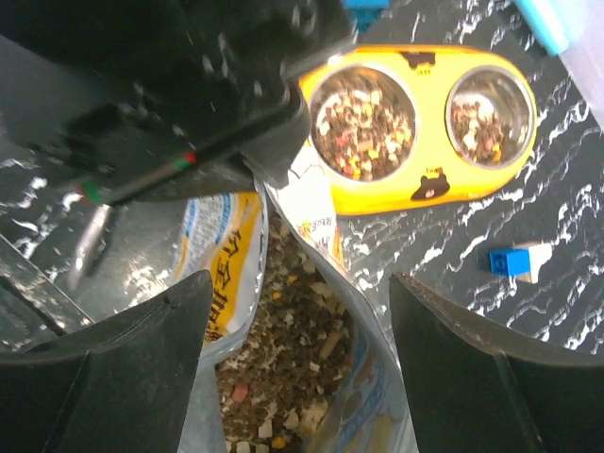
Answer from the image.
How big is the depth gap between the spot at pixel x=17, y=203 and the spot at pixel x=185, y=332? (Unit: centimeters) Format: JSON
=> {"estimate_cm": 26.4}
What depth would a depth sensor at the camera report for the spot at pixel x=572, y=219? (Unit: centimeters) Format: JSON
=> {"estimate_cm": 56.3}
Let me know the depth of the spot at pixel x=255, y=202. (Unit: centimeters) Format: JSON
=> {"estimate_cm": 18.8}
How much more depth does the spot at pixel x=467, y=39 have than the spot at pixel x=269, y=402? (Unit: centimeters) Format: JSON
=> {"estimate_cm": 20.4}
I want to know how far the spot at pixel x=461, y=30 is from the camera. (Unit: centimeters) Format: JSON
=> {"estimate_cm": 49.6}
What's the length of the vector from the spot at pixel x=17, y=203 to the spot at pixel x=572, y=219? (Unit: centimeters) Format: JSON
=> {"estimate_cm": 73.4}
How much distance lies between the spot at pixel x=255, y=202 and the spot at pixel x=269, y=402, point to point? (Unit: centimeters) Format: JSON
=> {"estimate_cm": 18.6}
